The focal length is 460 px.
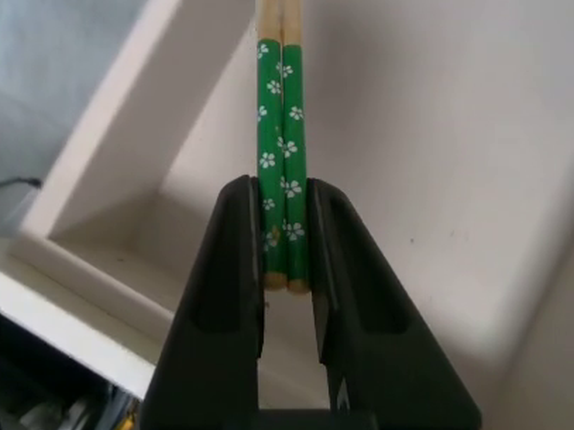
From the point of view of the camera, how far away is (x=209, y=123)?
15.56 inches

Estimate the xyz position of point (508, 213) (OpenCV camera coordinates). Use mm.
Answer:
(182, -2, 397)

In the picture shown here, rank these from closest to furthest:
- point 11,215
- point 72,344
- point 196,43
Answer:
point 72,344 < point 196,43 < point 11,215

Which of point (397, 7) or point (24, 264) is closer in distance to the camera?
point (24, 264)

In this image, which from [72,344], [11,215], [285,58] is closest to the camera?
[285,58]

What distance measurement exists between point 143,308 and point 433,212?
0.256m

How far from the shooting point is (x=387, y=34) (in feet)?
1.331

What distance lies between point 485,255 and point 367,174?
11.8 centimetres

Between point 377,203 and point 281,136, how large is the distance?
282 mm

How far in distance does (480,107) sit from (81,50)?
26.57 inches

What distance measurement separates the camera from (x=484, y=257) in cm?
39.7

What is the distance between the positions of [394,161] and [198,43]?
0.626 feet

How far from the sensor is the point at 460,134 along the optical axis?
15.80 inches

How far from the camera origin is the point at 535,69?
1.292 feet

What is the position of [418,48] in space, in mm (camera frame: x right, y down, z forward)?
(112, -144, 404)

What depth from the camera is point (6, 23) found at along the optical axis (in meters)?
0.786

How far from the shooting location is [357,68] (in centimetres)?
40.8

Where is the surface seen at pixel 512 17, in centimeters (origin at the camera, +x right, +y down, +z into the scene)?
(18.7, -16.5, 39.4)

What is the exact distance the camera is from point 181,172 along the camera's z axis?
397 millimetres

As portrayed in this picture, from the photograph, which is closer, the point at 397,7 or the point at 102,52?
the point at 397,7

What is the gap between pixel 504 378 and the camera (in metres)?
0.377

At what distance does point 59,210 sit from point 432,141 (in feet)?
0.985
